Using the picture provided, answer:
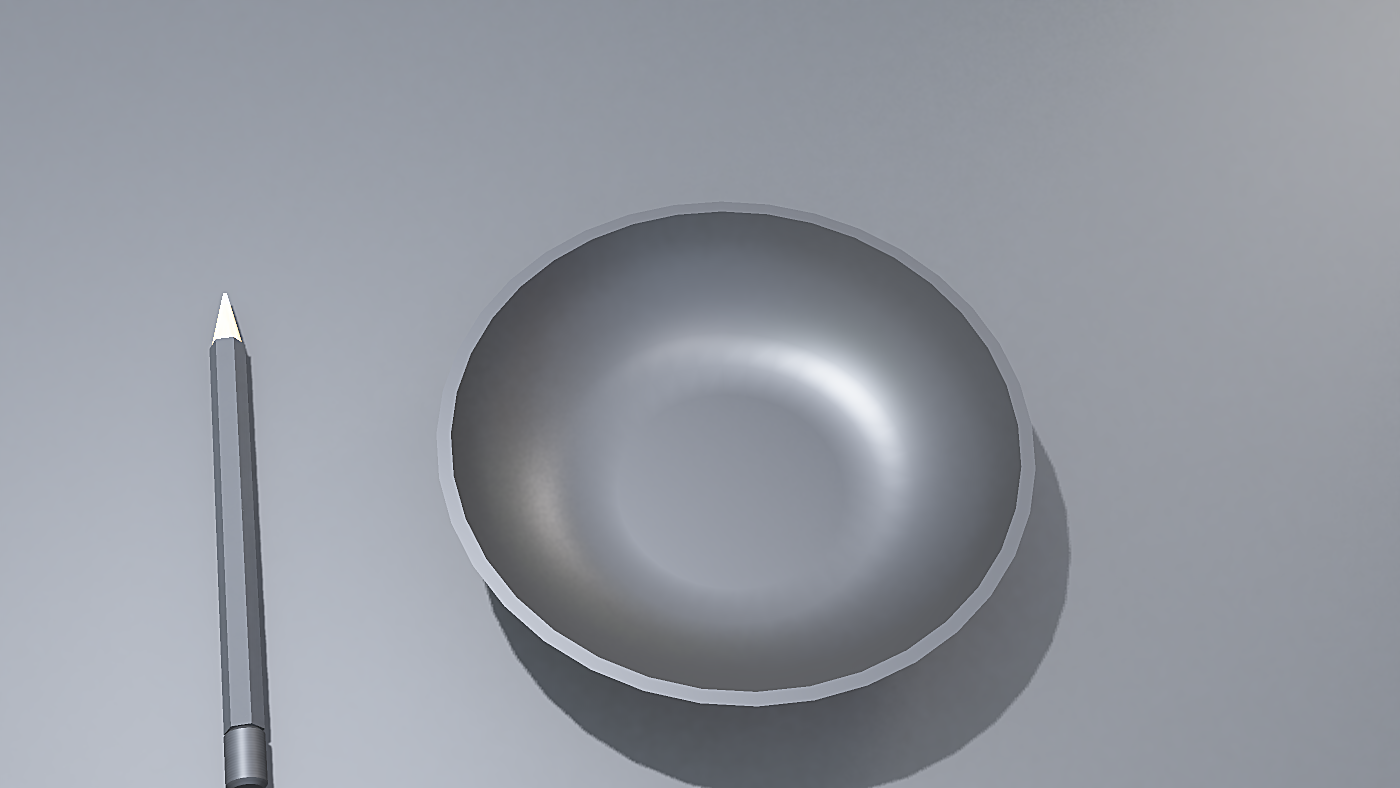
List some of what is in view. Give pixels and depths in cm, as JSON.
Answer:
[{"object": "pencil", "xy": [236, 560], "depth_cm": 36.4}]

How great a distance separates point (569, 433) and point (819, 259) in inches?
2.79

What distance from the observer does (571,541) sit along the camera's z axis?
14.68 inches

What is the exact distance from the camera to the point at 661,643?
35.7 centimetres

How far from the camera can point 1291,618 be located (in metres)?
0.377

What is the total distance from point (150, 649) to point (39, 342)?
0.087m

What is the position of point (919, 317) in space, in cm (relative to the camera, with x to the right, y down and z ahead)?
(5.0, -1.7, 39.3)

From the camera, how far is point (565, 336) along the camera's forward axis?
15.48 inches

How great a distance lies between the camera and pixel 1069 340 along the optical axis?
0.417 m

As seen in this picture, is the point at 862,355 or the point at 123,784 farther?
the point at 862,355

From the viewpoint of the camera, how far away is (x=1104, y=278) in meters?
0.429

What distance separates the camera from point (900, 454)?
38.9 centimetres

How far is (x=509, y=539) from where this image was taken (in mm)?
361

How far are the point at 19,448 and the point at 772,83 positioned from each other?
8.28 inches

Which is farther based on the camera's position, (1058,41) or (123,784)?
(1058,41)

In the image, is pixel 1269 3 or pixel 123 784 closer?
pixel 123 784

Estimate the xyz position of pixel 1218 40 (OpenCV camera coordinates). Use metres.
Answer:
(0.144, -0.098, 0.479)

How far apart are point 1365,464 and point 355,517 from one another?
0.761 feet
